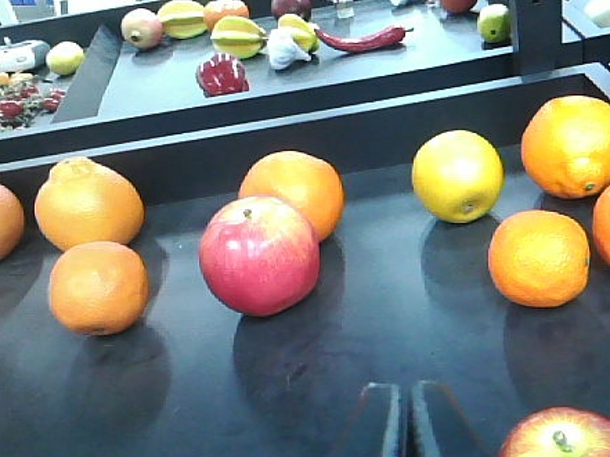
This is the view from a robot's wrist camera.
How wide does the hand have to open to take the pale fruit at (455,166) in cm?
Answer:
roughly 8.1 cm
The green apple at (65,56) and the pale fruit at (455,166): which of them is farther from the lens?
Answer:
the green apple
